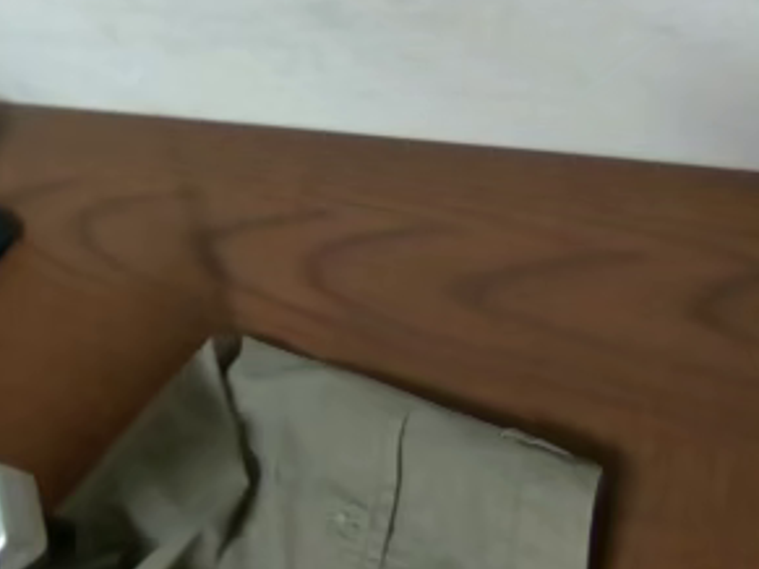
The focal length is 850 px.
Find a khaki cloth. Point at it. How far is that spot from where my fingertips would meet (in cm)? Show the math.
Where the fingertips would meet: pixel (400, 563), depth ≈ 9.5 cm
Khaki cloth: pixel (361, 525), depth ≈ 45.6 cm
Forward = object depth - fingertip depth = 45.6 - 9.5 = 36.1 cm
Right of the fingertips ≈ -2.2 cm
Down from the fingertips ≈ 11.3 cm
Total distance = √(forward² + right² + down²) = √(36.1² + (-2.2)² + 11.3²) = 37.9 cm
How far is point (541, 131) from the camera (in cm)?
53.9
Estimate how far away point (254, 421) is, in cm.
50.8
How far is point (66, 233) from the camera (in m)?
0.640
